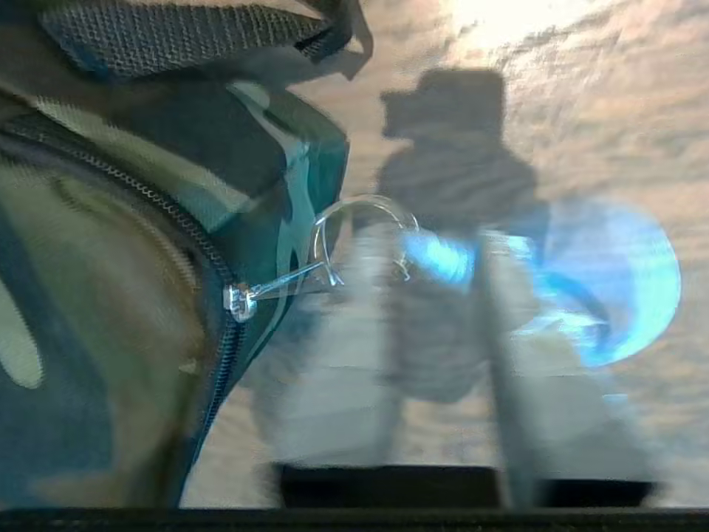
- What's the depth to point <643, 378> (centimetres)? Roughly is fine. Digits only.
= 30
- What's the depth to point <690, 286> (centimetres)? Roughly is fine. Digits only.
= 27
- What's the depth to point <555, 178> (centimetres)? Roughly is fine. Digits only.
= 26
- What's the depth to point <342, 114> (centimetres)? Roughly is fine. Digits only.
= 27
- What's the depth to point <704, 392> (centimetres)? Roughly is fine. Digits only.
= 29
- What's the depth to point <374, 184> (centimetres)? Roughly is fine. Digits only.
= 29
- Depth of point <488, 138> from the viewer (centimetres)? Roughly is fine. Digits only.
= 26
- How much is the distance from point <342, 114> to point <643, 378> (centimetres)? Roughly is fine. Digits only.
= 26
